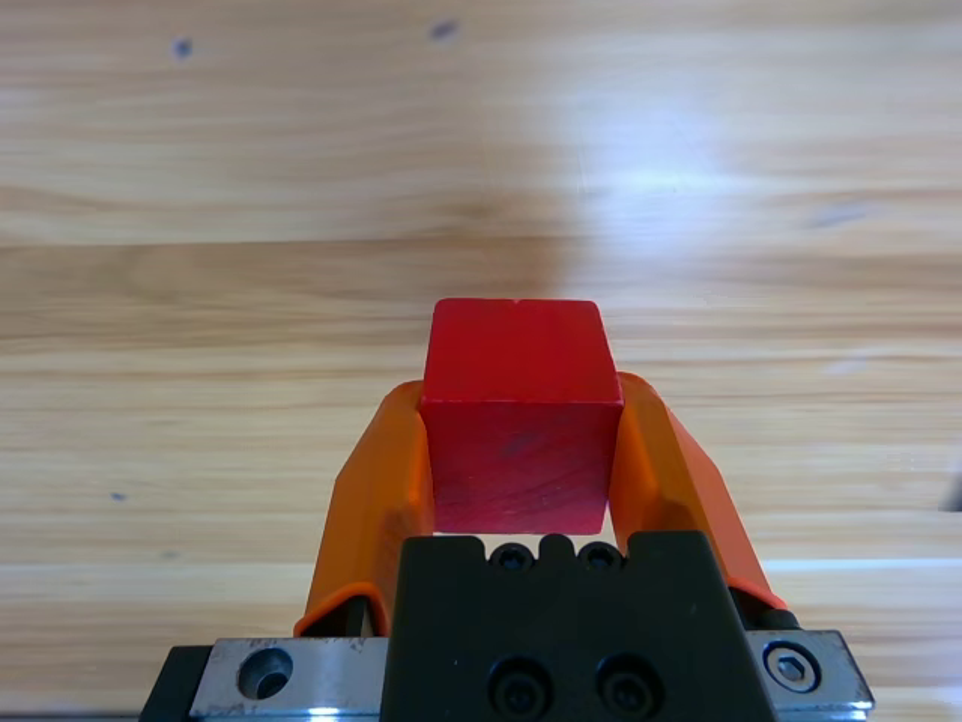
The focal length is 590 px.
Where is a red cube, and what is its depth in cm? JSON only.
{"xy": [519, 435], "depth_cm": 11.9}
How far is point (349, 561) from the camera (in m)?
0.088
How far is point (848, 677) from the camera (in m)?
0.071
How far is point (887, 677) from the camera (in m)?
0.285
